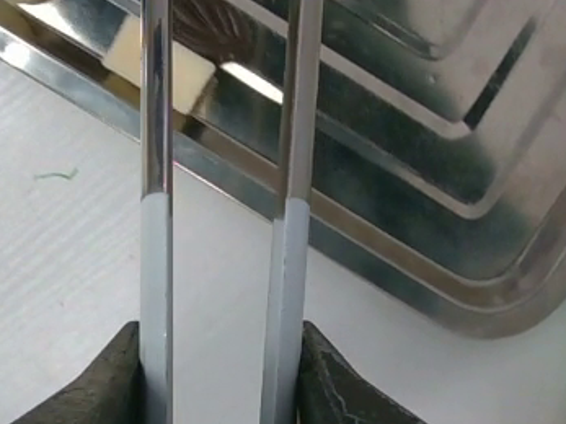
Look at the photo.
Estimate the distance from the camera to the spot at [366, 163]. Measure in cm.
around 27.6 cm
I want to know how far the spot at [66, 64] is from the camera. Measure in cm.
around 25.8 cm
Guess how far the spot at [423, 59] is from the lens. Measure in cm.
around 27.7 cm
